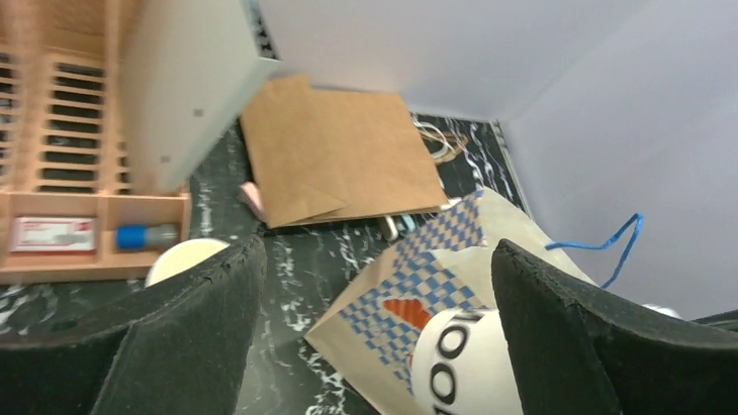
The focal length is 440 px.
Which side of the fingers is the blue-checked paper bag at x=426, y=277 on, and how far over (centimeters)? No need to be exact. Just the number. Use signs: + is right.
+4

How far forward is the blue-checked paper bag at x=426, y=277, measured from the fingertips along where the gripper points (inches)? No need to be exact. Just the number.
5

